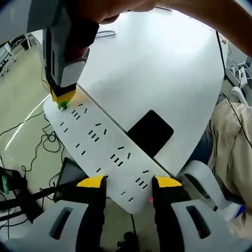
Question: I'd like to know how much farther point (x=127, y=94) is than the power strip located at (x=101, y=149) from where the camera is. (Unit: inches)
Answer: 1.6 inches.

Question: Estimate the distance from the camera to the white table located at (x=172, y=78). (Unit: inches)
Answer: 7.5 inches.

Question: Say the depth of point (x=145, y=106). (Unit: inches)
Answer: 6.5 inches.

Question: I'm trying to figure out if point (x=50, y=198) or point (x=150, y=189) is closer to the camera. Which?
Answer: Point (x=150, y=189).

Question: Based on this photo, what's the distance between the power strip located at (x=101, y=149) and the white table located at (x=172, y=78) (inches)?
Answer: 7.2 inches.

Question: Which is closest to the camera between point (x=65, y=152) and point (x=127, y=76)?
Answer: Point (x=127, y=76).

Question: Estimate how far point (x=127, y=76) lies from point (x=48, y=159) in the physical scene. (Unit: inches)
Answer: 40.1 inches.

